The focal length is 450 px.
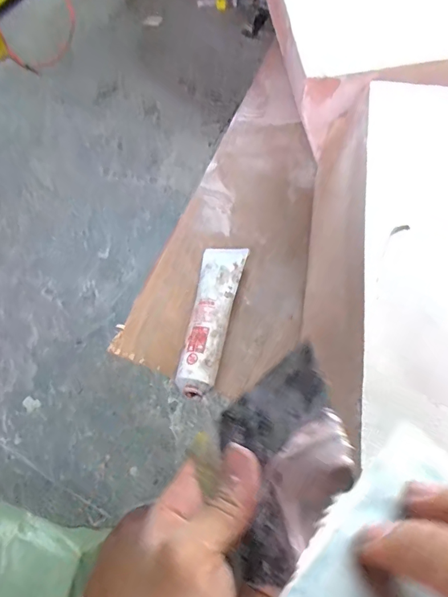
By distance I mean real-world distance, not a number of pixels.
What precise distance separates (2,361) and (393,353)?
1218 mm

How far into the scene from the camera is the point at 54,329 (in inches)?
51.90

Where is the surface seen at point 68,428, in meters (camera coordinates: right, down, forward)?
(-0.410, 0.343, 1.188)

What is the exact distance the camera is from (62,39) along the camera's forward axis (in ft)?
6.396

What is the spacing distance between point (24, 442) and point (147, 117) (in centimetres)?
115.0

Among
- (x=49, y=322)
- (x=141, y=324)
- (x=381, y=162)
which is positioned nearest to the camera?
(x=381, y=162)

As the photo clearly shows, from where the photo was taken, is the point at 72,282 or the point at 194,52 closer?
the point at 72,282

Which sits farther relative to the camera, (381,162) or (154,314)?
(154,314)

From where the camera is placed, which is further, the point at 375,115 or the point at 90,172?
the point at 90,172

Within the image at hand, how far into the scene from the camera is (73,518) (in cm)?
110.9

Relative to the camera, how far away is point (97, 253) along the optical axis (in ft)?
4.485

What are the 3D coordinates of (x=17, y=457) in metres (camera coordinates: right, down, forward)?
(-0.523, 0.405, 1.142)

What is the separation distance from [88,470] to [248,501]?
1.056 m

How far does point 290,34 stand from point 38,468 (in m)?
1.128

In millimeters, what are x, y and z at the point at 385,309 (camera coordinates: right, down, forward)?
(107, 7, 297)

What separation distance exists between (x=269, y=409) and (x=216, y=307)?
200 mm

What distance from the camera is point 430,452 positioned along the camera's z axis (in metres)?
0.191

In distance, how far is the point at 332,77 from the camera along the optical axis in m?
0.415

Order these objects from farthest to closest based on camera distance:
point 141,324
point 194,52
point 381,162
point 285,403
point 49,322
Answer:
point 194,52 → point 49,322 → point 141,324 → point 381,162 → point 285,403

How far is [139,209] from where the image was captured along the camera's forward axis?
1.464 m

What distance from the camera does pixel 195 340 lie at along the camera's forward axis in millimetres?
414

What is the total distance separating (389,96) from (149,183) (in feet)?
3.985

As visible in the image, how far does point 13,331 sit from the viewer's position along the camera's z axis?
1288mm
